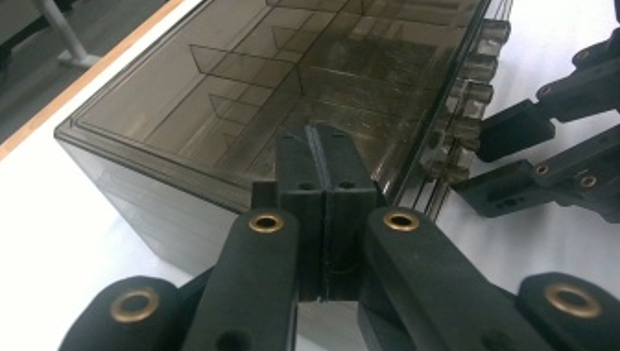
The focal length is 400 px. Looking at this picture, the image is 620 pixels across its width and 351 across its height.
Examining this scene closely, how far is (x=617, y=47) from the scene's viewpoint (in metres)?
0.19

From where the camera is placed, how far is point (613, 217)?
16.0 cm

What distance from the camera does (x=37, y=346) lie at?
203 mm

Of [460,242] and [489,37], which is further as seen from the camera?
[460,242]

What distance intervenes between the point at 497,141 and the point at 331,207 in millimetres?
174

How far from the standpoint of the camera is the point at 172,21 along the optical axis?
426mm

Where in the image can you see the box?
(281, 85)

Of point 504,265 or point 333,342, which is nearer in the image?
point 333,342

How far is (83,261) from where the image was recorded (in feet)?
0.77

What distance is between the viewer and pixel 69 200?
0.27 metres

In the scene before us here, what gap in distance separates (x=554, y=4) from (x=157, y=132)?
1.068 ft

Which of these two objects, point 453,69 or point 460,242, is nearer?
point 453,69

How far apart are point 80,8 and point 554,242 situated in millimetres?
2702

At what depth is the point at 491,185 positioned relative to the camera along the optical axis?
193mm

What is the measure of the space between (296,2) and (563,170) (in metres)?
0.17

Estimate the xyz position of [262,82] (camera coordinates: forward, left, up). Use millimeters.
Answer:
(196, 24, 46)

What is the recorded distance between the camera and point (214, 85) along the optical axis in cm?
21.0

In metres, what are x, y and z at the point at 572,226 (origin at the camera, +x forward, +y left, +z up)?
(0.209, -0.132, -0.025)
